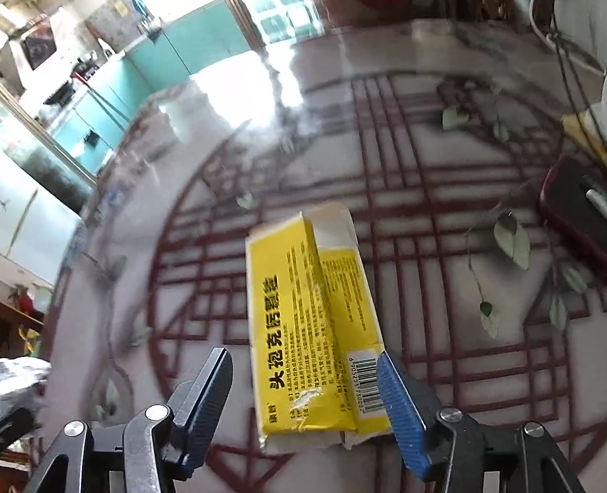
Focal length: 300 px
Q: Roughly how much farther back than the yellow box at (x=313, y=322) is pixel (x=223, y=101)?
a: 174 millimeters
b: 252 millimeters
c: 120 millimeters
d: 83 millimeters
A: b
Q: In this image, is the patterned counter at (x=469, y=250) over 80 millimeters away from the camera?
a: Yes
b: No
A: a
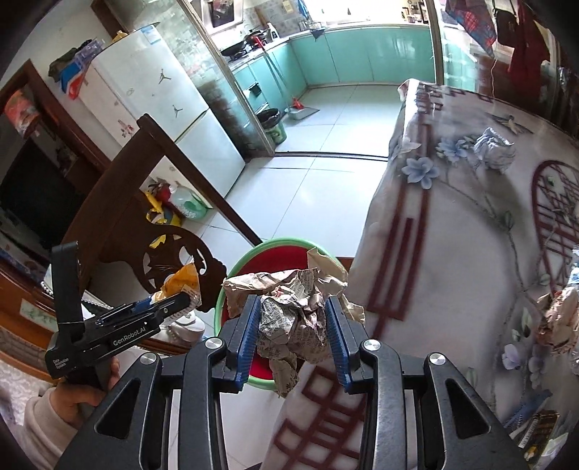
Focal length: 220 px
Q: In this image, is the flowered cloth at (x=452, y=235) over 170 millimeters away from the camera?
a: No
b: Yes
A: b
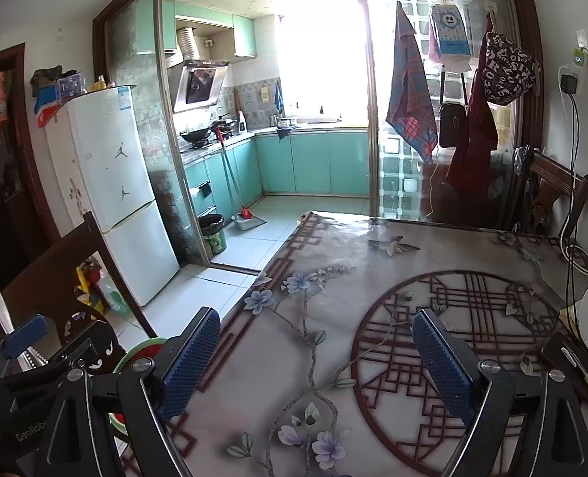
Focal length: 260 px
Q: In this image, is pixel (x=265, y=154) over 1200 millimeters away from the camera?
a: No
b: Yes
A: b
